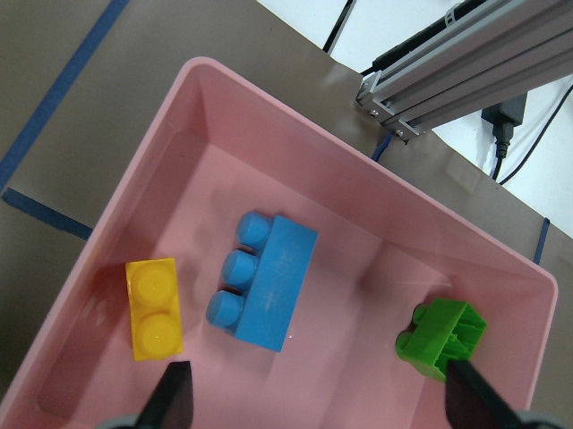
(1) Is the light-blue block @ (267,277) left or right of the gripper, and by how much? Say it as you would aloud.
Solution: Left three centimetres
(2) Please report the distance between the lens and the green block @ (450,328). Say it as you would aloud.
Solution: Thirty-four centimetres
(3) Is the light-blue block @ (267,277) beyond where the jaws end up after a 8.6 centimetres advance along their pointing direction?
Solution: Yes
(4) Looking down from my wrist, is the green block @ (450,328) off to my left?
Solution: No
